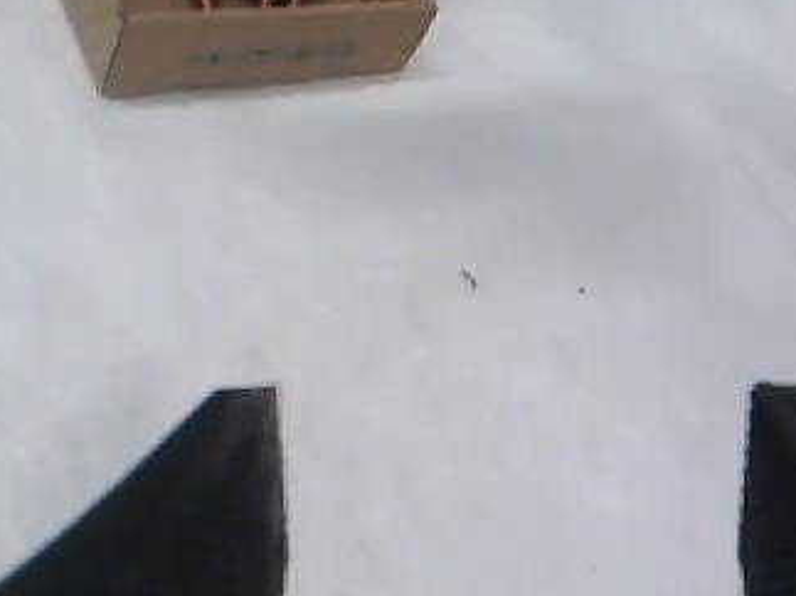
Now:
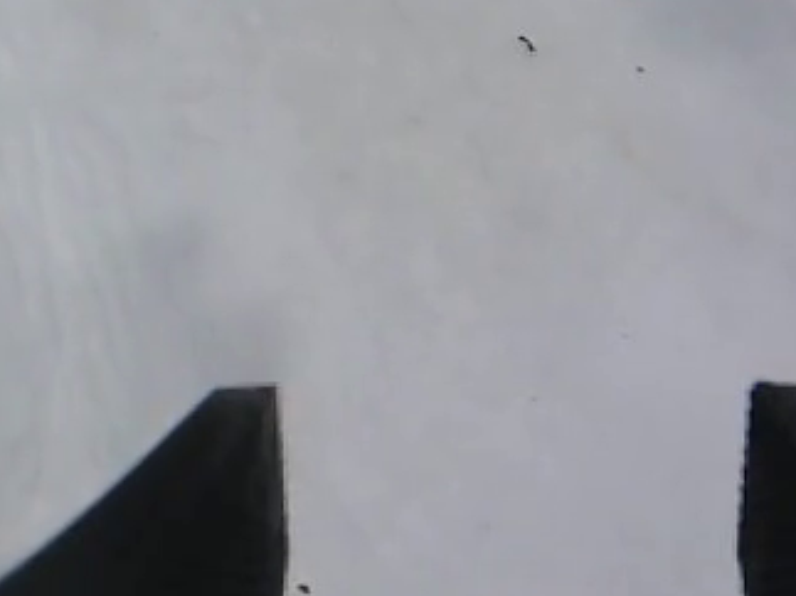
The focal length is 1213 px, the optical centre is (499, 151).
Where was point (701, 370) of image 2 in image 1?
out of view
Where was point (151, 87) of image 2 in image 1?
[97, 368]
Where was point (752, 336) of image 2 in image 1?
[719, 555]
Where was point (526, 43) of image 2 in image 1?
[468, 277]
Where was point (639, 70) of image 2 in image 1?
[580, 293]
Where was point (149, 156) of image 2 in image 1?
[96, 439]
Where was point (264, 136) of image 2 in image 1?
hidden
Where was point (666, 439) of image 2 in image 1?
out of view
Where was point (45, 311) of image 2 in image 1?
out of view
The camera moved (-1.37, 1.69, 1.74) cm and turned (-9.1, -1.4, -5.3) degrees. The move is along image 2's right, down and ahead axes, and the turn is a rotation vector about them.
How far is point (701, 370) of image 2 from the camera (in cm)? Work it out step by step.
Same point in image 1: out of view, so can't triangulate
Depth ~ 48.7 cm
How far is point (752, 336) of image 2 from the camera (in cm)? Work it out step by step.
Same point in image 1: (719, 555)
Lens distortion: small
With the camera's turn undone = (719, 555) rotated by (9.1, 1.4, 5.3) degrees = (712, 371)
Disparity in x = 712 - 752 = -40 px
Pixels from centre = 712 - 499 = 213 px
Depth = (focal length * move right - pixels from centre * move ahead) / disparity = (1213 * (-1.37) - 213 * 1.74) / (-40) = (-1661.81 - 370.62) / (-40) = -2032.43 / (-40) = 50.8 cm
